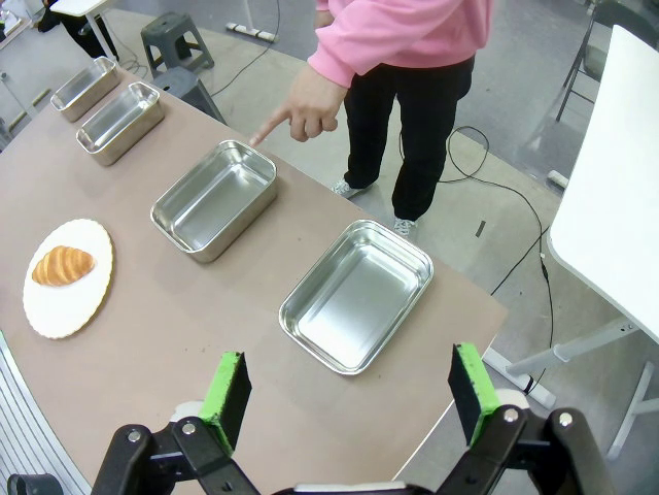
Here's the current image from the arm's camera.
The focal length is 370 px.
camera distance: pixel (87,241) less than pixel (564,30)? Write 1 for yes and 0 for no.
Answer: 1
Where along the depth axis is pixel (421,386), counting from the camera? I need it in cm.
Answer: Approximately 44.3 centimeters
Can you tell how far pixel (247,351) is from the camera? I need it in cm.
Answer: Approximately 47.6 centimeters
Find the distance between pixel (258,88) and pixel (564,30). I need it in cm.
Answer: Approximately 254.9 centimeters
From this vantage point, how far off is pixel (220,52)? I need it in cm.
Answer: Approximately 225.1 centimeters
